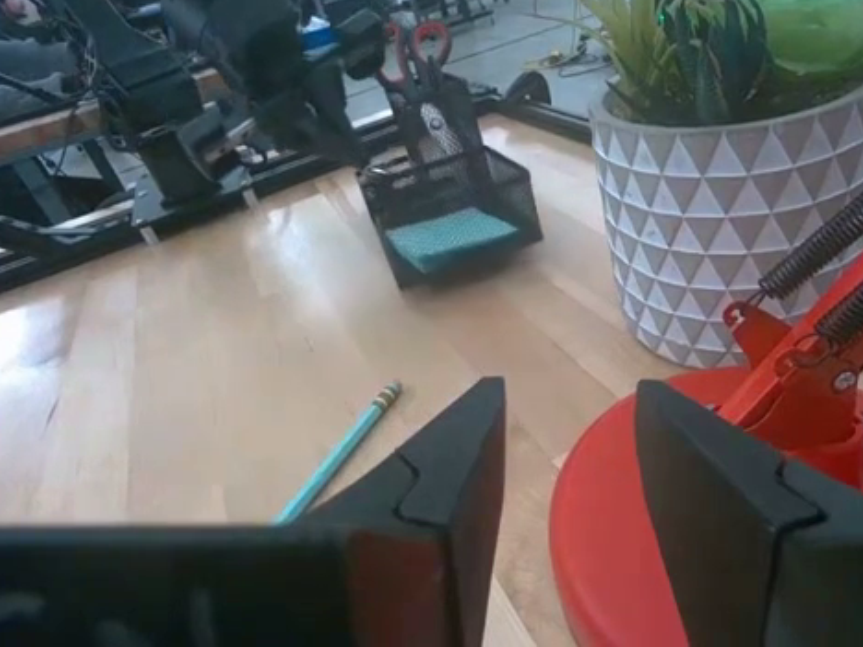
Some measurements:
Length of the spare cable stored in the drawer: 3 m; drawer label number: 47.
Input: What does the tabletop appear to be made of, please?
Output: The tabletop appears to be made of wood.
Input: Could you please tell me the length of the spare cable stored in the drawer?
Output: 3 m
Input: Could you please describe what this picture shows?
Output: A dark gripper reaches over a light wooden table that holds a pencil, a black mesh organizer, a potted plant and a red object with a round base and springs.
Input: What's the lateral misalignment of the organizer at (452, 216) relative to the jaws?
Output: left 6.4 cm
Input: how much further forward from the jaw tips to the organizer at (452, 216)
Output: ~36.4 cm
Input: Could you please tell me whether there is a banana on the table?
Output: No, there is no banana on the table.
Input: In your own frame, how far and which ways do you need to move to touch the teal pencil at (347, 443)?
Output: left 9.7 cm, then down 10.9 cm, then forward 15.9 cm
